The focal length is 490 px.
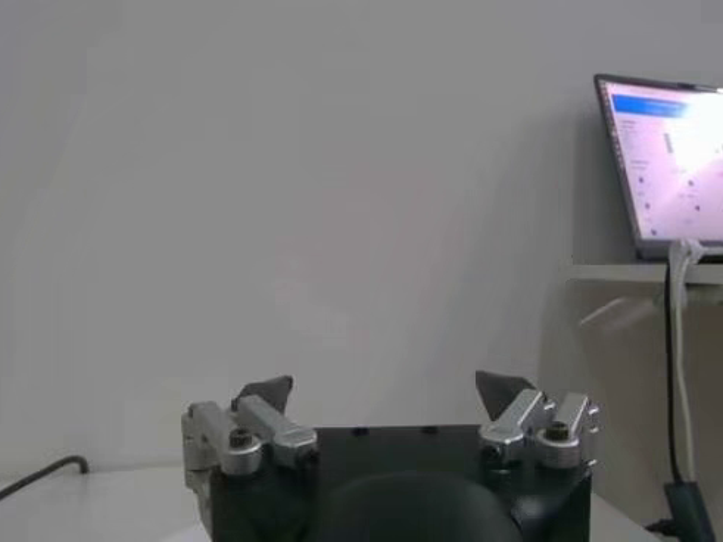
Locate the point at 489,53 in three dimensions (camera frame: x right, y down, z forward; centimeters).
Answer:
(16.9, -28.6, 63.9)

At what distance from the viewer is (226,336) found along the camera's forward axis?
1.840 ft

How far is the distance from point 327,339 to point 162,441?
0.214 m

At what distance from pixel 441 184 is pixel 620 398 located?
412mm

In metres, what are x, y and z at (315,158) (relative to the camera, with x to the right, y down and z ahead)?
(-0.054, -0.133, 0.582)

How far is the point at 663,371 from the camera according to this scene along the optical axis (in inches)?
28.02

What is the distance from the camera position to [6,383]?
510 mm

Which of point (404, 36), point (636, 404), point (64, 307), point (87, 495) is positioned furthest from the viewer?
point (636, 404)

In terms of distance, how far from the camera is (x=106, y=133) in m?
0.524

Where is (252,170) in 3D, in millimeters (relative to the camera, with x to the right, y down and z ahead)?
(-124, -115, 563)

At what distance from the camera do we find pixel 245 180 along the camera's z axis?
1.841ft

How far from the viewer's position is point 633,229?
23.36 inches

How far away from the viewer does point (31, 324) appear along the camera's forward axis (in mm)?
514

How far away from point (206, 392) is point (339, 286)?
19.4 centimetres

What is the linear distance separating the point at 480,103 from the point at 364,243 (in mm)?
243

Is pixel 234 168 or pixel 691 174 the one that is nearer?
pixel 234 168

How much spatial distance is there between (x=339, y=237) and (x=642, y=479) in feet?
1.880

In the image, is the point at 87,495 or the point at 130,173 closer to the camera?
the point at 87,495

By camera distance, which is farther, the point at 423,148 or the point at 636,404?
the point at 636,404

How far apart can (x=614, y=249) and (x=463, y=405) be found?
0.318 meters

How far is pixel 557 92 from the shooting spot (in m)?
0.669

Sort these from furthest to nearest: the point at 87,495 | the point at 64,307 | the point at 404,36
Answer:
the point at 404,36, the point at 64,307, the point at 87,495

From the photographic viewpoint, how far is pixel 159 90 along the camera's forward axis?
0.536 meters
